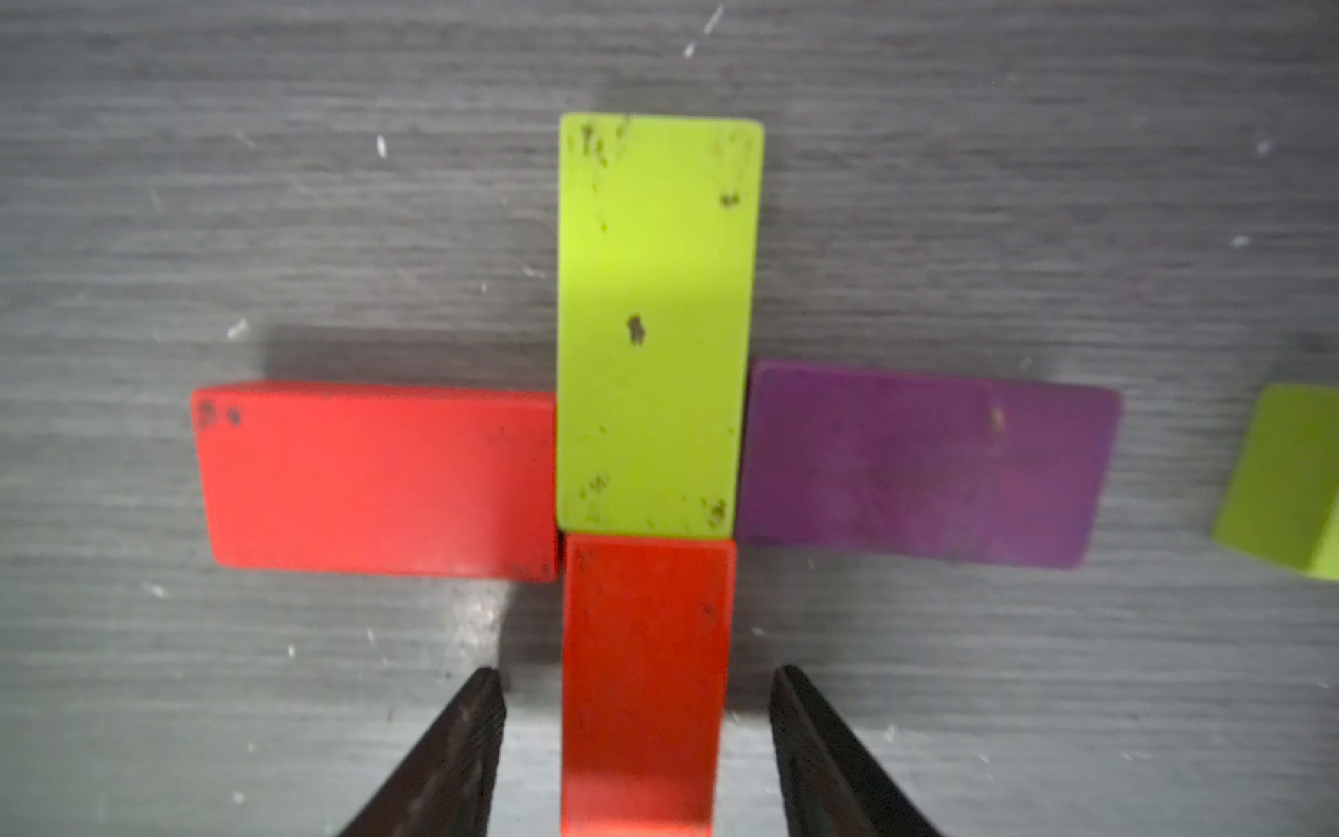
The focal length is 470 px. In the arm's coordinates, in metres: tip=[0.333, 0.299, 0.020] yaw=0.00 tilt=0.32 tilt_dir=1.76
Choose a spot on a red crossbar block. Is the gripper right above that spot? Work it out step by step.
Red crossbar block: pixel (376, 483)
Where the gripper would land: (647, 689)
Error right in the image ≈ -0.044 m
Error up in the image ≈ 0.043 m
Image right, in the arm's axes = (cos(yaw), sin(yaw)) = (cos(0.00), sin(0.00)) = (1.000, 0.000)
Image up, in the arm's axes = (-sin(yaw), cos(yaw)) = (0.000, 1.000)
Move = error right × image right + error up × image up = -0.044 × (1.000, 0.000) + 0.043 × (0.000, 1.000) = (-0.044, 0.043) m
Goal = tip + move = (0.333, 0.299) + (-0.044, 0.043) = (0.289, 0.342) m
Length of the move = √((-0.044)² + 0.043²) = 0.062 m
Lined up (within 0.02 m)? 0.062 ≥ 0.02, so no
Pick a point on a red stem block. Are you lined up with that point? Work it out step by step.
Red stem block: pixel (648, 602)
Where the gripper would land: (647, 689)
Error right in the image ≈ 0.001 m
Error up in the image ≈ 0.025 m
Image right, in the arm's axes = (cos(yaw), sin(yaw)) = (cos(0.00), sin(0.00)) = (1.000, 0.000)
Image up, in the arm's axes = (-sin(yaw), cos(yaw)) = (0.000, 1.000)
Move = error right × image right + error up × image up = 0.001 × (1.000, 0.000) + 0.025 × (0.000, 1.000) = (0.001, 0.025) m
Goal = tip + move = (0.333, 0.299) + (0.001, 0.025) = (0.334, 0.324) m
Length of the move = √(0.001² + 0.025²) = 0.025 m
Lined up (within 0.02 m)? 0.025 ≥ 0.02, so no
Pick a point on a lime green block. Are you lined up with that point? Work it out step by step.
Lime green block: pixel (656, 319)
Where the gripper would land: (647, 689)
Error right in the image ≈ 0.002 m
Error up in the image ≈ 0.068 m
Image right, in the arm's axes = (cos(yaw), sin(yaw)) = (cos(0.00), sin(0.00)) = (1.000, 0.000)
Image up, in the arm's axes = (-sin(yaw), cos(yaw)) = (0.000, 1.000)
Move = error right × image right + error up × image up = 0.002 × (1.000, 0.000) + 0.068 × (0.000, 1.000) = (0.002, 0.068) m
Goal = tip + move = (0.333, 0.299) + (0.002, 0.068) = (0.335, 0.367) m
Length of the move = √(0.002² + 0.068²) = 0.068 m
Lined up (within 0.02 m)? 0.068 ≥ 0.02, so no
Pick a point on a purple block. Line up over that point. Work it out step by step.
Purple block: pixel (923, 464)
Where the gripper would land: (647, 689)
Error right in the image ≈ 0.044 m
Error up in the image ≈ 0.047 m
Image right, in the arm's axes = (cos(yaw), sin(yaw)) = (cos(0.00), sin(0.00)) = (1.000, 0.000)
Image up, in the arm's axes = (-sin(yaw), cos(yaw)) = (0.000, 1.000)
Move = error right × image right + error up × image up = 0.044 × (1.000, 0.000) + 0.047 × (0.000, 1.000) = (0.044, 0.047) m
Goal = tip + move = (0.333, 0.299) + (0.044, 0.047) = (0.377, 0.346) m
Length of the move = √(0.044² + 0.047²) = 0.064 m
Already lined up (within 0.02 m)? 0.064 ≥ 0.02, so no
